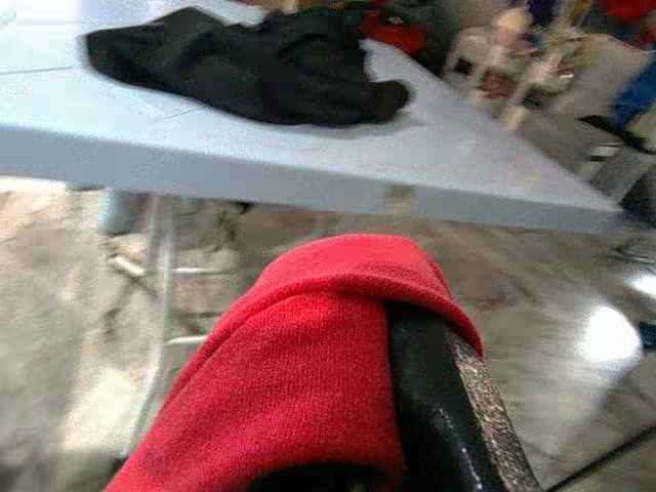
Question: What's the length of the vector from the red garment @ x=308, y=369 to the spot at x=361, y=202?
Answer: Roughly 33 centimetres in a straight line.

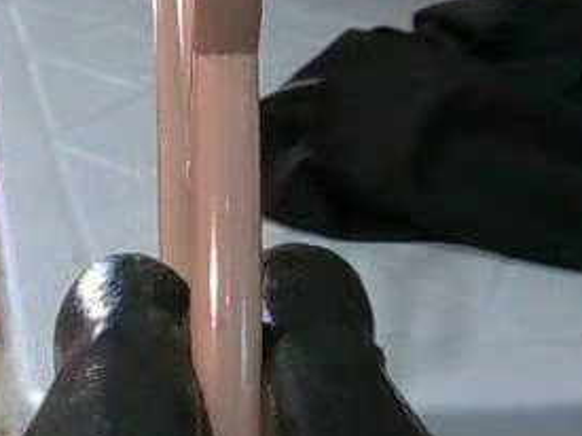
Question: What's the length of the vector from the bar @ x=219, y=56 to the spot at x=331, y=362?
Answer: Roughly 3 centimetres in a straight line.

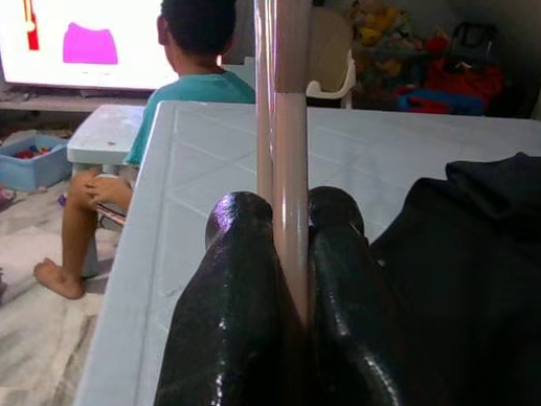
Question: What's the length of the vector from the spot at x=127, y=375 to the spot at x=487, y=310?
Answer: Roughly 18 centimetres in a straight line.

